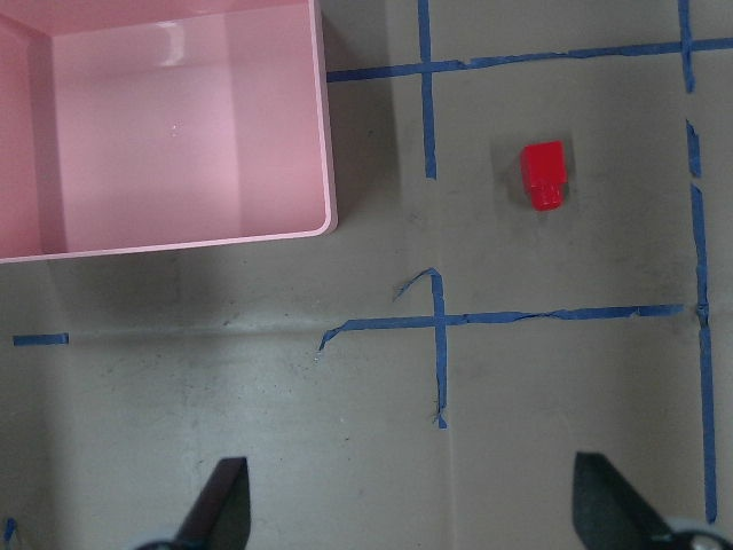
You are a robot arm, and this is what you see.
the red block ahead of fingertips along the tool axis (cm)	31.5
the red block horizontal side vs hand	right
